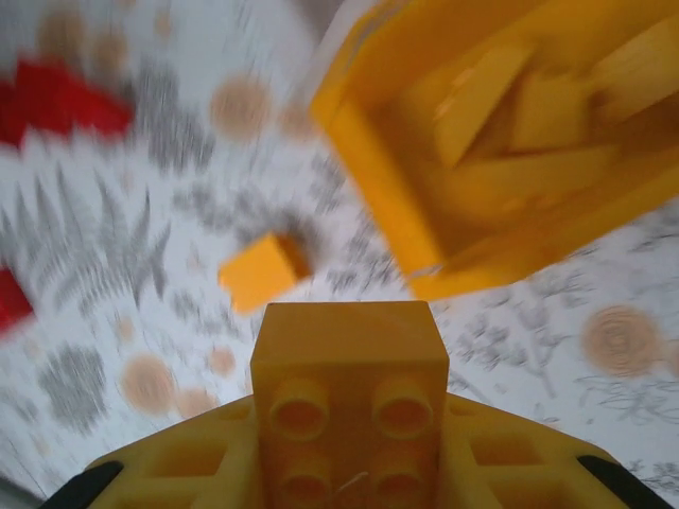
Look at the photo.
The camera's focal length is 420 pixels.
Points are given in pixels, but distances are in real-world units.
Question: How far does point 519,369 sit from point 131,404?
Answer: approx 25.5 cm

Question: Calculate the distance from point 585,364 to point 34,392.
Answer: 36.9 cm or so.

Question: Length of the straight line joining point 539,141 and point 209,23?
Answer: My estimate is 21.4 cm.

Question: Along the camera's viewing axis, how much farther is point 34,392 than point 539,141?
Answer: It's 8.9 cm deeper.

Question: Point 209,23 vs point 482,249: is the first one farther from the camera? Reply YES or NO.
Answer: YES.

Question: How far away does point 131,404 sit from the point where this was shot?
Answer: The camera is 28.4 cm from point 131,404.

